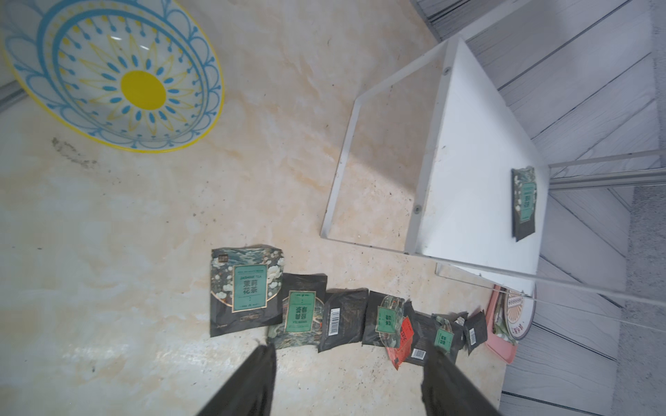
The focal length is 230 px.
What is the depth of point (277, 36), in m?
0.283
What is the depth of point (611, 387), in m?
0.569
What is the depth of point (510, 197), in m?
0.289
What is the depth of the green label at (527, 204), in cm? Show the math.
Real span: about 4.7 cm
Edge pixels: (526, 221), (529, 183)
Apparent span = sqrt((529 - 526)^2 + (221 - 183)^2) = 38 px
Distance = focal length * real span / apparent span = 230 * 4.7 / 38 = 28.4 cm
